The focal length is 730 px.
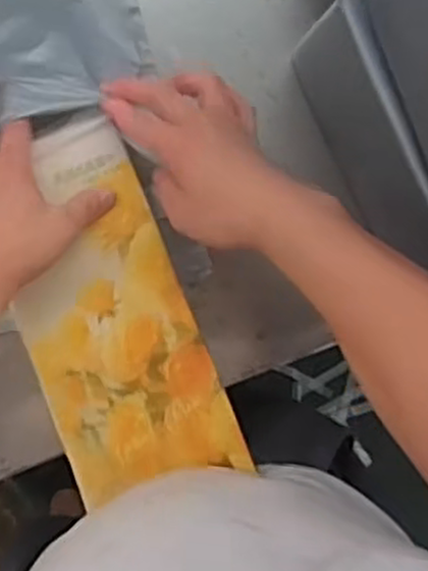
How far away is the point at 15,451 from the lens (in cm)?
66.8

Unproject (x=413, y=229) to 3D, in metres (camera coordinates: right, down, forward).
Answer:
(0.160, -0.048, 0.629)

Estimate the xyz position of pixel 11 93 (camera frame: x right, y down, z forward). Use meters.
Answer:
(-0.163, -0.154, 0.563)

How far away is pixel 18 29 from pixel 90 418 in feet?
1.12

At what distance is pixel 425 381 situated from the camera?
0.47 metres

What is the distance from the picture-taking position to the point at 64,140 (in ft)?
1.88

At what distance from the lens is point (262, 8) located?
694 millimetres

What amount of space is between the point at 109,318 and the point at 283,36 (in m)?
0.33

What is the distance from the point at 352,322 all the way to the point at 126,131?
0.711 feet

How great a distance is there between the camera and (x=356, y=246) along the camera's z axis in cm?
49.7

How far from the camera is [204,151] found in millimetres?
534

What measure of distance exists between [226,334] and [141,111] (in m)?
0.24

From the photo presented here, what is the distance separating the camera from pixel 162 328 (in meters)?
0.59

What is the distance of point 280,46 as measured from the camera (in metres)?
0.70

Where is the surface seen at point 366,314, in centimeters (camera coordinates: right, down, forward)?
(9.4, 1.5, 49.0)

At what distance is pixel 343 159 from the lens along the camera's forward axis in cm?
69.0

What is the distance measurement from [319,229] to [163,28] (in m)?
0.29
